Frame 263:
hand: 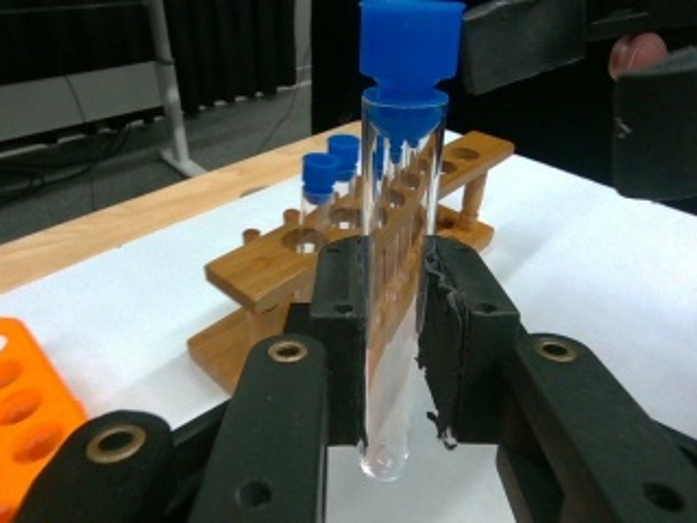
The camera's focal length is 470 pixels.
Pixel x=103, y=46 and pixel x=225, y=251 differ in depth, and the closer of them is pixel x=225, y=251.
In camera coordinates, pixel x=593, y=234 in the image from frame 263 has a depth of 16.1 in.
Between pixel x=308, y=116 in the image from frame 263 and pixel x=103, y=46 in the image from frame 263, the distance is 36.9 in.
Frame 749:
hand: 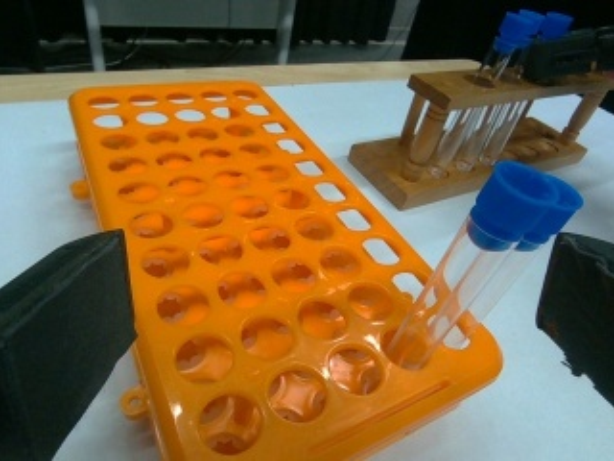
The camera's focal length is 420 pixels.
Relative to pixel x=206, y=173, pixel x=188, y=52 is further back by 71.2 in.
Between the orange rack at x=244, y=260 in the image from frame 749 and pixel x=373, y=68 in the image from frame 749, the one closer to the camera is the orange rack at x=244, y=260 in the image from frame 749.
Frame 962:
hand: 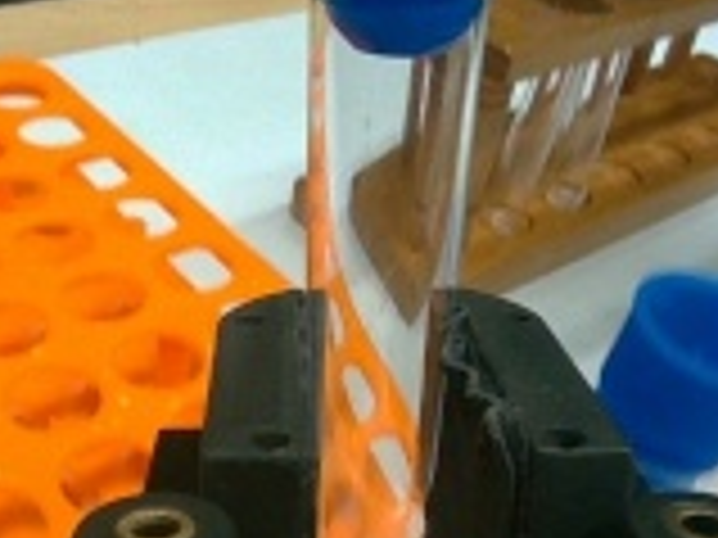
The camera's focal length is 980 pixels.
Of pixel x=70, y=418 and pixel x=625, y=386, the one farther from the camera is pixel x=70, y=418.
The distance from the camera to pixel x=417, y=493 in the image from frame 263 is 8.6 in.
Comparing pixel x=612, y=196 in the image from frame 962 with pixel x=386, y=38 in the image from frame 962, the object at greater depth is pixel x=612, y=196 in the image from frame 962.
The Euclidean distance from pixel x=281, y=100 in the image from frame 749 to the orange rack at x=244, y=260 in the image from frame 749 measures 10.4 in.
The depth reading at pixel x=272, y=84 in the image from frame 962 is 15.9 in.
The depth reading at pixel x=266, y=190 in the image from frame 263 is 17.6 in.
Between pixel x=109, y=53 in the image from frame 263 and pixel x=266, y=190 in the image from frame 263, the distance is 72.2 in.
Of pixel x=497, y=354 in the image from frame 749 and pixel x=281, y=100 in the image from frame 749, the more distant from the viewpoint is pixel x=281, y=100 in the image from frame 749.
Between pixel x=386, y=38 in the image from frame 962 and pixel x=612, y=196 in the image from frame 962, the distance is 11.4 in.
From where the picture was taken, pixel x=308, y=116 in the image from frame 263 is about 93.7 in away.
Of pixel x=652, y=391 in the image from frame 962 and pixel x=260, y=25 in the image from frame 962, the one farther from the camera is pixel x=260, y=25 in the image from frame 962.
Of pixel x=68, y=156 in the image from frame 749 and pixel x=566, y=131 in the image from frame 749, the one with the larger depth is pixel x=566, y=131 in the image from frame 749.
